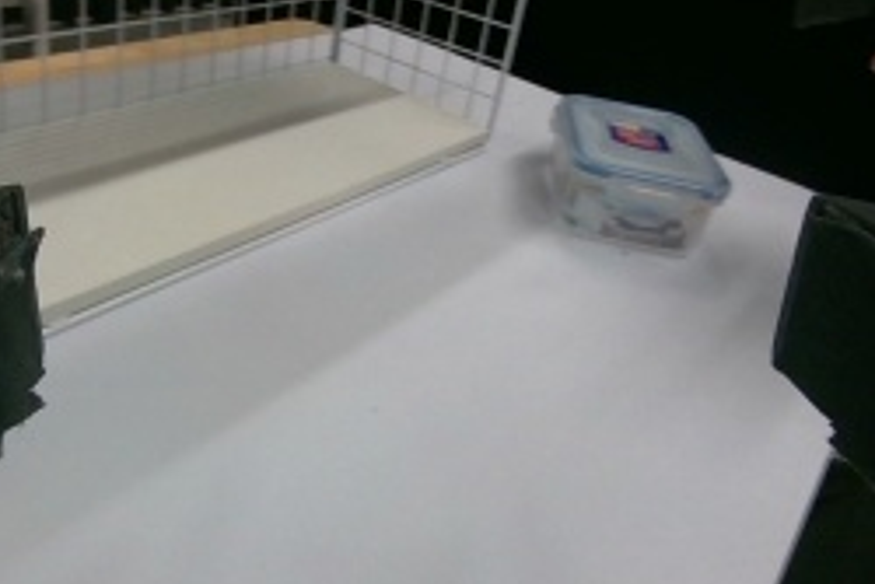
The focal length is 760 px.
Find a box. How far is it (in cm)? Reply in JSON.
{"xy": [642, 183], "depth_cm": 42.2}
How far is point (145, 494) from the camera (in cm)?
24.9
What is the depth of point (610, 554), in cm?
25.5
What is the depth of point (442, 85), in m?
0.625
